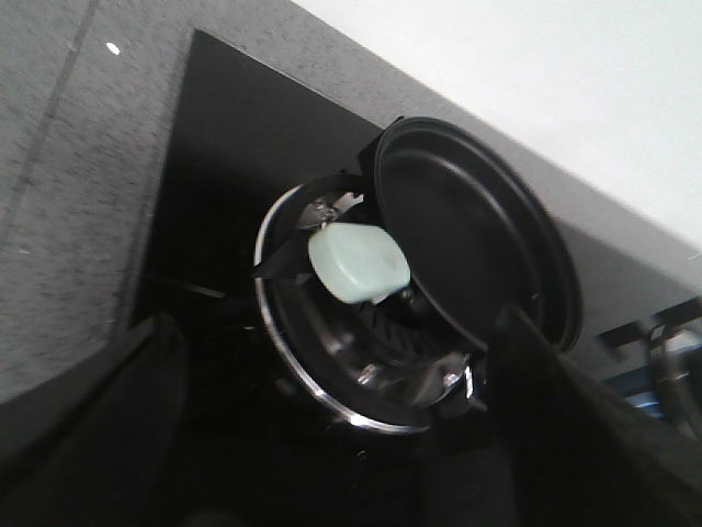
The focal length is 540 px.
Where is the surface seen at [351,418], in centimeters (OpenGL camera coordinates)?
(0.0, -10.1, -30.3)

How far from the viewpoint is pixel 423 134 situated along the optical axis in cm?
34.5

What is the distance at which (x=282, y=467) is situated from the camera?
10.66 inches

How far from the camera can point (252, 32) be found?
43.4 cm

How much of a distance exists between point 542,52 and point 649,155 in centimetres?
23.4

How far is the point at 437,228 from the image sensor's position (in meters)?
0.335

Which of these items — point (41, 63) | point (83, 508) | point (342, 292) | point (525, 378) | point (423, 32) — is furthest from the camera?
point (423, 32)

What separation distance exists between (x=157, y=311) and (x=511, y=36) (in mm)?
412

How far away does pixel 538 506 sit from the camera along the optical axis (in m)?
0.088

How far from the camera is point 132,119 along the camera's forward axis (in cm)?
32.5

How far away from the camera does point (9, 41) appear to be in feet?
0.983

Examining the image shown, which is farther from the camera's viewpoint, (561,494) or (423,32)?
(423,32)

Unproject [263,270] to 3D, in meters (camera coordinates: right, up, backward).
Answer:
(-0.047, -0.017, -0.288)

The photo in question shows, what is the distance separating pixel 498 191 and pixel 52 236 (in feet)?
0.886

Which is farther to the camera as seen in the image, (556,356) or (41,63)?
(41,63)

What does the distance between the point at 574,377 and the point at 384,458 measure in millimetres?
244

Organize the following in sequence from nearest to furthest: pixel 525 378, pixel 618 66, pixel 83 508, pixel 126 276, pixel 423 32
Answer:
pixel 83 508 → pixel 525 378 → pixel 126 276 → pixel 423 32 → pixel 618 66

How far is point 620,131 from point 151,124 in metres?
0.521

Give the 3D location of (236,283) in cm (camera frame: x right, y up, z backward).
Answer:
(-6.6, -2.6, -30.9)

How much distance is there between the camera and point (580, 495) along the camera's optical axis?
78 millimetres

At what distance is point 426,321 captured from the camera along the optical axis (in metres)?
0.268

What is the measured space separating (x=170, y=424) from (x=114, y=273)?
0.634ft

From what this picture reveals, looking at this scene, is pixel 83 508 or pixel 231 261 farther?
pixel 231 261
